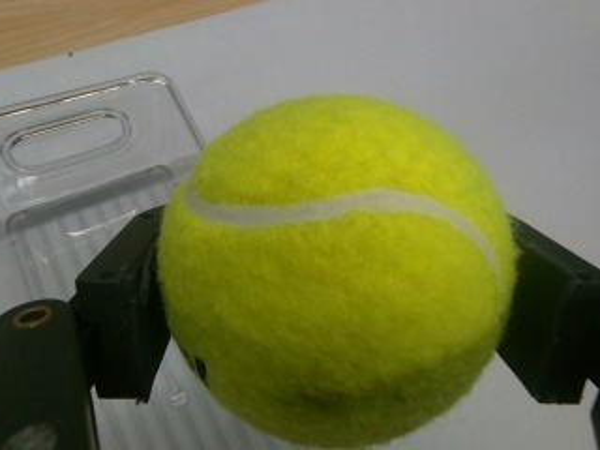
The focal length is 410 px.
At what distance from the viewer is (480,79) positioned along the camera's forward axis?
0.35 meters

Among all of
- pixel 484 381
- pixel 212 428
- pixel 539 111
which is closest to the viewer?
pixel 212 428

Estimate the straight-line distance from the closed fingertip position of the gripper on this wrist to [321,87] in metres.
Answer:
0.22

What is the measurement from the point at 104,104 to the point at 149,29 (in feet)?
0.26

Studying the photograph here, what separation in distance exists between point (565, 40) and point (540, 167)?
16.2 cm

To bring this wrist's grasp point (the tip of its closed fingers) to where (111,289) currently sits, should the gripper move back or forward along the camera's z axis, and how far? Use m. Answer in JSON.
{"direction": "back", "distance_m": 0.048}

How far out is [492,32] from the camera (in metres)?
0.37

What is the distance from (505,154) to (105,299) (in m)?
0.32

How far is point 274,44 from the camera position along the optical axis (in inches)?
12.23

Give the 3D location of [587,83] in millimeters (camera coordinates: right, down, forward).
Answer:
(257, -127, 376)

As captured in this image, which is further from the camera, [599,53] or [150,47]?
[599,53]

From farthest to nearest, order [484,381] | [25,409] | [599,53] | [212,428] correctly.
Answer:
[599,53]
[484,381]
[212,428]
[25,409]

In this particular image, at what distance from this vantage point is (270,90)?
29.2 centimetres

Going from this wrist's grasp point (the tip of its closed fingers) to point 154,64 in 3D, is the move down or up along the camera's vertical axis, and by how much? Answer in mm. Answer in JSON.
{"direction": "up", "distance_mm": 115}

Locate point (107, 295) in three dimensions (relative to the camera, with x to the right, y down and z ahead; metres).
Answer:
(-0.031, 0.011, 0.064)

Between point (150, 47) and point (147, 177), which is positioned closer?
point (147, 177)

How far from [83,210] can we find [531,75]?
373mm

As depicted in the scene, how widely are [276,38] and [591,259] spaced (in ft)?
0.92

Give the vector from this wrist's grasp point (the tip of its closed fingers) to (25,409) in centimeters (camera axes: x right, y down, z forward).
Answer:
(-3.6, 2.0, -6.7)

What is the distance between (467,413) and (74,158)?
0.892 ft

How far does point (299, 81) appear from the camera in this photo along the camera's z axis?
301mm

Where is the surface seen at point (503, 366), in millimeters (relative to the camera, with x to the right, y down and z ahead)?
(119, 83, 244)

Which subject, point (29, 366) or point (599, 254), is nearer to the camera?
point (29, 366)

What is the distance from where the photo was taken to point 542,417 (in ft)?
0.78

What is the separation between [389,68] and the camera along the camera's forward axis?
1.073 feet

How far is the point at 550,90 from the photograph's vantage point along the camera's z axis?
14.19 inches

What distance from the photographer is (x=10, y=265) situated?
0.690 feet
